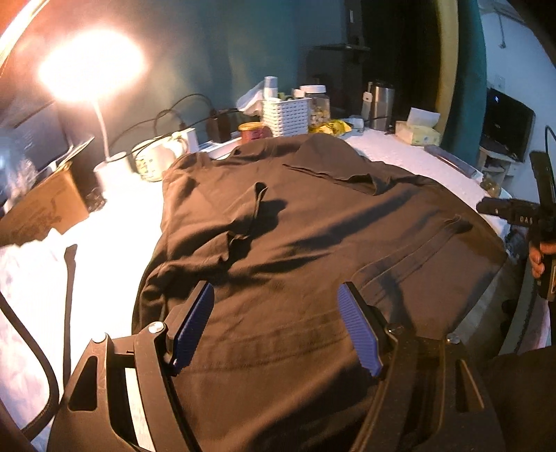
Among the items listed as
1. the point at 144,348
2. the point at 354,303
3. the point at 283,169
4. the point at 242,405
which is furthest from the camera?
the point at 283,169

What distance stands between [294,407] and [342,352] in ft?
0.200

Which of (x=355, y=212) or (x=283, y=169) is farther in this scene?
(x=283, y=169)

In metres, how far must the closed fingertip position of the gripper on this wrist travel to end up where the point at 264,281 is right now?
0.077

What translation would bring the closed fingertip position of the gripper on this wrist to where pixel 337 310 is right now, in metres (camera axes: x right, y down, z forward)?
(0.056, 0.037, 0.048)

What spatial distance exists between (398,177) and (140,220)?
0.438m

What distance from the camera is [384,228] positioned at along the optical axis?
0.252 metres

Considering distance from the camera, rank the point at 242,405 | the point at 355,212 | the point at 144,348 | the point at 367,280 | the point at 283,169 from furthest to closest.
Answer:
the point at 283,169, the point at 355,212, the point at 367,280, the point at 242,405, the point at 144,348

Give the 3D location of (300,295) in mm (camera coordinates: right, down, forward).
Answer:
(23, 60, 194)

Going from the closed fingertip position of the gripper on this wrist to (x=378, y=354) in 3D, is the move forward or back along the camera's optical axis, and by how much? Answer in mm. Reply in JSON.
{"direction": "back", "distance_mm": 71}

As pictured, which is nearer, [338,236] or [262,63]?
[338,236]

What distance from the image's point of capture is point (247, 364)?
0.146 metres

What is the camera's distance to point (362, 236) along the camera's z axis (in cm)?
24.6

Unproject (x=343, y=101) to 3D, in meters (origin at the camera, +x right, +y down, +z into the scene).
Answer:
(0.256, -0.488, 0.672)

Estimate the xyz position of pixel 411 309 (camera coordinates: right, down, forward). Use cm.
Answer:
(13.2, 7.6, 16.9)

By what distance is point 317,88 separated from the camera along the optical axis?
0.428 metres

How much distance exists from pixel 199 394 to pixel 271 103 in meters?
0.509

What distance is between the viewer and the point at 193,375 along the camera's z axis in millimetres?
136

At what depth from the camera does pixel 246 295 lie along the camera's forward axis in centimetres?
19.6

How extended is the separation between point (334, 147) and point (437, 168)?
264 millimetres

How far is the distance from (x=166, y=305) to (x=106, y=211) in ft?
0.944

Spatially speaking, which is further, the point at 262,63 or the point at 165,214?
the point at 262,63

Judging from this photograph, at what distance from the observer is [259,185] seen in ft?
0.948

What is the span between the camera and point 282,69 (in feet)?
1.376

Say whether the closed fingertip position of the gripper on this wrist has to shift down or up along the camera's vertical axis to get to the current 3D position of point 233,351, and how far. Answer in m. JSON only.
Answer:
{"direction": "down", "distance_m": 0.064}

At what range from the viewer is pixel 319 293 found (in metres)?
0.195

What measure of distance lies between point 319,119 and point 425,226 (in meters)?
0.370
